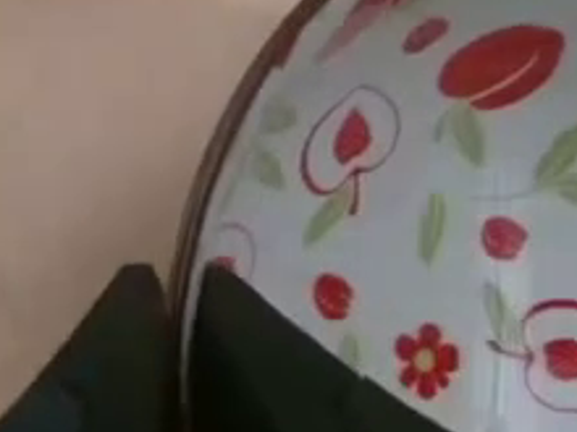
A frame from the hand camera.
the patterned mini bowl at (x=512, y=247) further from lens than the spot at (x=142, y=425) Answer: Yes.
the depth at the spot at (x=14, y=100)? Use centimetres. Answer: Somewhere near 14.4 cm.
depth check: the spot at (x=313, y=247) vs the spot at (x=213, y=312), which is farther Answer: The spot at (x=313, y=247) is further away.
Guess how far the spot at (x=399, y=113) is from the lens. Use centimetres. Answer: I'd estimate 14.7 cm.
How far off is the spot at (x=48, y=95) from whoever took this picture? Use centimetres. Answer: Around 14.7 cm.
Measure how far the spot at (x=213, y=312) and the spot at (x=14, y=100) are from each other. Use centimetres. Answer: Looks like 7.3 cm.
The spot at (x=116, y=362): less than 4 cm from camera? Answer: No.
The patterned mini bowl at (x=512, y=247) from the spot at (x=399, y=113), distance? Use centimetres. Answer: Around 3.5 cm.
